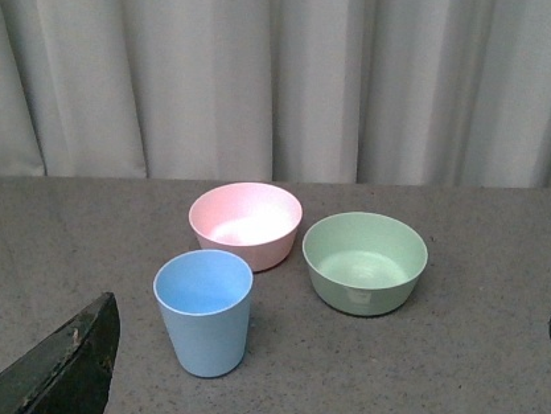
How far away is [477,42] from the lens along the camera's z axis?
2.115 ft

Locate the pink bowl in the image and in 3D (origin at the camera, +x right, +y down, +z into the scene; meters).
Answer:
(243,224), at (-0.036, 0.019, 0.608)

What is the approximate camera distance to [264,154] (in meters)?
0.701

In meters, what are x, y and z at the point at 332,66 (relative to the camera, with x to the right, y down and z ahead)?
(0.068, -0.167, 0.622)

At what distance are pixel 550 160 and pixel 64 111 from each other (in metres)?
0.645

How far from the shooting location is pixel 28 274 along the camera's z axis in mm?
550

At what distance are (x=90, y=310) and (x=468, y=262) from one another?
0.529m

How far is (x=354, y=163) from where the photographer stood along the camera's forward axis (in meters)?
0.708

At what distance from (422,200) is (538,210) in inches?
5.62

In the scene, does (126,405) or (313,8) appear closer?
(126,405)

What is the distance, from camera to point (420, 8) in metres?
0.601

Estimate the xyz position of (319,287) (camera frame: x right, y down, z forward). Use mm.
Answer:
(41, 75, 495)

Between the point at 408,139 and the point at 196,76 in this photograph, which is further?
the point at 408,139

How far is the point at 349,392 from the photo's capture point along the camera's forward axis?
1.387 feet

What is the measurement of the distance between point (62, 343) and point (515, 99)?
68.5 centimetres

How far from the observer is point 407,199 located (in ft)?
2.230

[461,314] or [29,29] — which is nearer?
[461,314]

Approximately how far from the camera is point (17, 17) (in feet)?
2.018
